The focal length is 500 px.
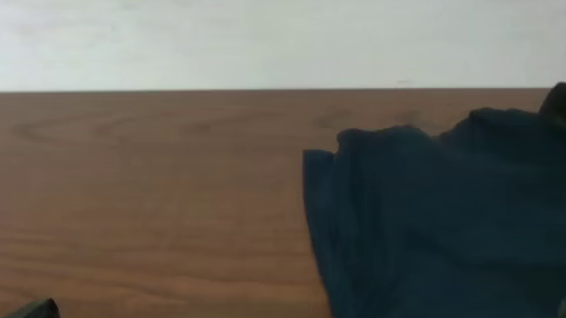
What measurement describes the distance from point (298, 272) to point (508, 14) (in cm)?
40.3

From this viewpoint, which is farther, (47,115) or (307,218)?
(47,115)

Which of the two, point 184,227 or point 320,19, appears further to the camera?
point 320,19

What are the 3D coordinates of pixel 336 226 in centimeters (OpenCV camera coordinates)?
(4.1, 5.1, 37.8)

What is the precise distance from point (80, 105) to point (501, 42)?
498 mm

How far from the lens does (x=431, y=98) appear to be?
0.573m

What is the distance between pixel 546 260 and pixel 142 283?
26.7 centimetres

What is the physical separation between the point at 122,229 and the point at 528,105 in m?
0.441

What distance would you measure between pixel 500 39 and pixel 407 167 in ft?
0.868

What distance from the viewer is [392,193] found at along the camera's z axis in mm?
381

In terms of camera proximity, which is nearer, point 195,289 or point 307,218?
point 195,289

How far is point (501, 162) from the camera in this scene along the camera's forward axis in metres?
0.400

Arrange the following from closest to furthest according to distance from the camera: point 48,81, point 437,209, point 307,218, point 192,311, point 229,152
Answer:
point 192,311
point 437,209
point 307,218
point 229,152
point 48,81

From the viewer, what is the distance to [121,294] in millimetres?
337

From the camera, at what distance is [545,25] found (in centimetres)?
55.7

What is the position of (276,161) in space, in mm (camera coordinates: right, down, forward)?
(-5, 2, 470)

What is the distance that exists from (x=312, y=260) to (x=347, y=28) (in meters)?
0.317

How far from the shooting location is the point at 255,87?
62.0 centimetres

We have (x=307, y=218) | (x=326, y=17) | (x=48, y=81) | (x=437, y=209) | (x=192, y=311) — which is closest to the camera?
(x=192, y=311)

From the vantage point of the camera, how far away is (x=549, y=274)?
0.990 ft

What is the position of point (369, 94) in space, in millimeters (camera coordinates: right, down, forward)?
(103, -76, 589)

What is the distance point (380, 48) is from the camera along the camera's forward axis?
0.583m

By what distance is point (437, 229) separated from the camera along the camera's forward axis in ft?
1.130
